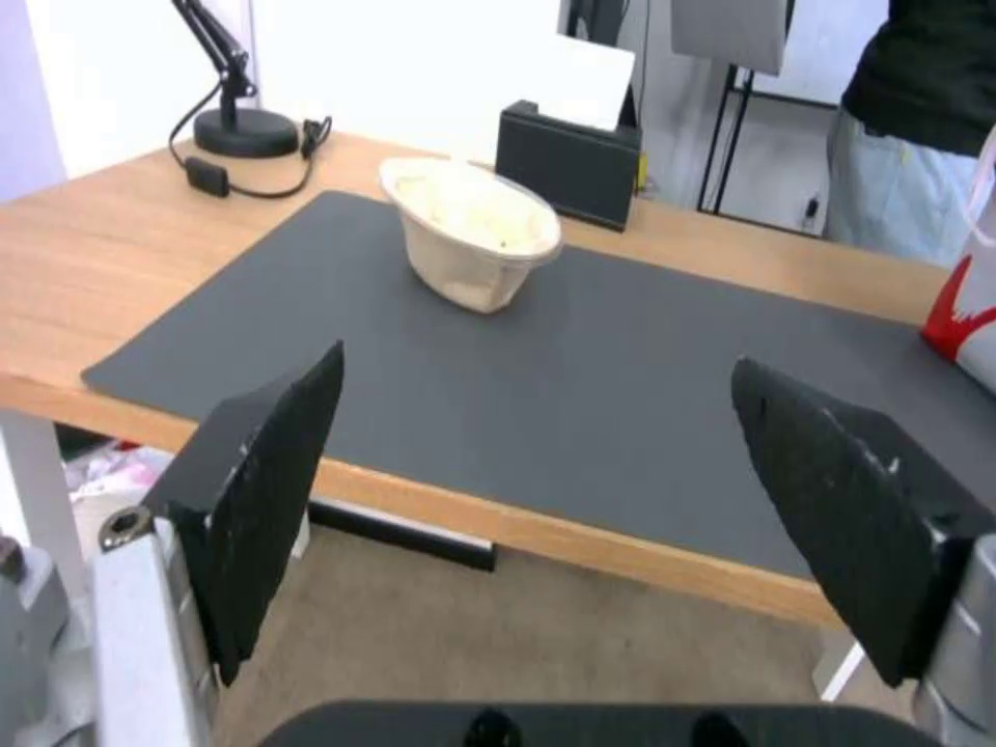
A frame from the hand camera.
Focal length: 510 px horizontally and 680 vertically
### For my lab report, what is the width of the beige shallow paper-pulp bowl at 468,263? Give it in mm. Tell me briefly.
Close to 145 millimetres.

